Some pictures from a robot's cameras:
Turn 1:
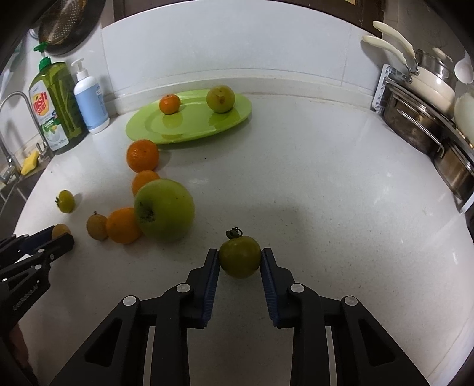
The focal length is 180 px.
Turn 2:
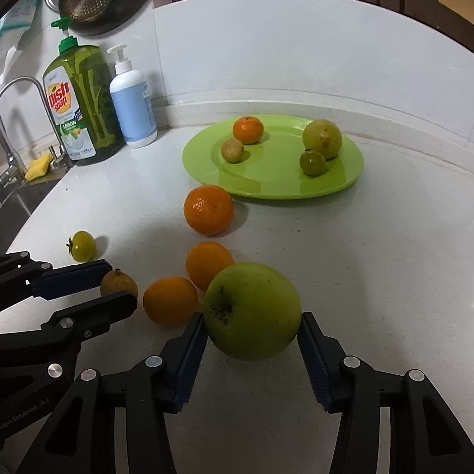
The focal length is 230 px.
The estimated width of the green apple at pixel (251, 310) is 48 millimetres.
